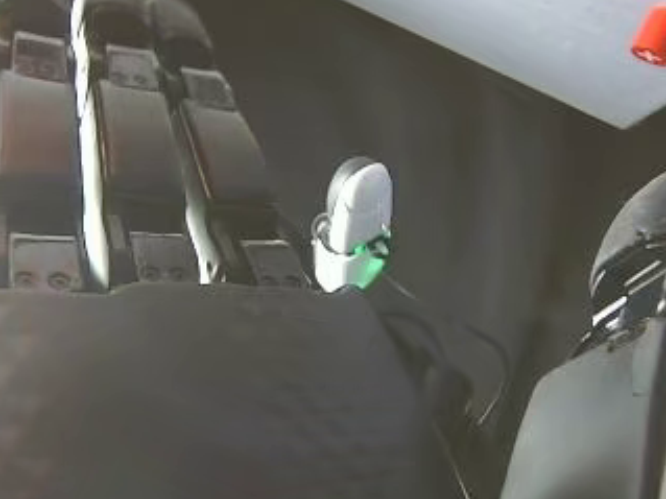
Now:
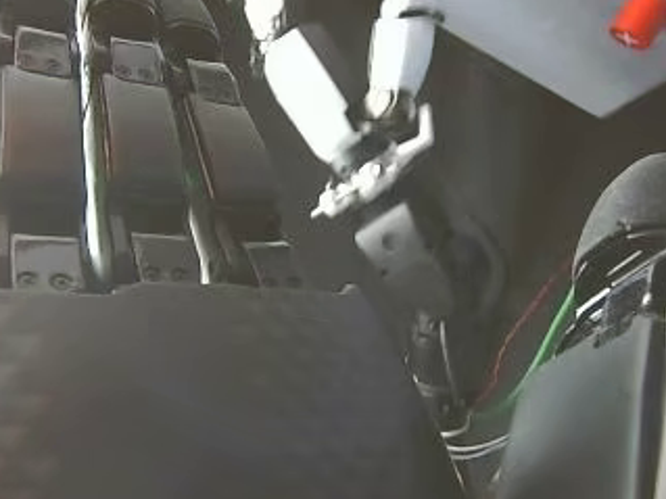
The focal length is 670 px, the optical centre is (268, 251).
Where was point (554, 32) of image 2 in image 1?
[573, 52]
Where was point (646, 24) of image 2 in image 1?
out of view
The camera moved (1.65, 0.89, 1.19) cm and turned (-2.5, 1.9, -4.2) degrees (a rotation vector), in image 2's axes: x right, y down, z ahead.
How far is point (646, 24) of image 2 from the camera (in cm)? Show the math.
In image 1: out of view, so can't triangulate
Depth by eye ~ 44.7 cm
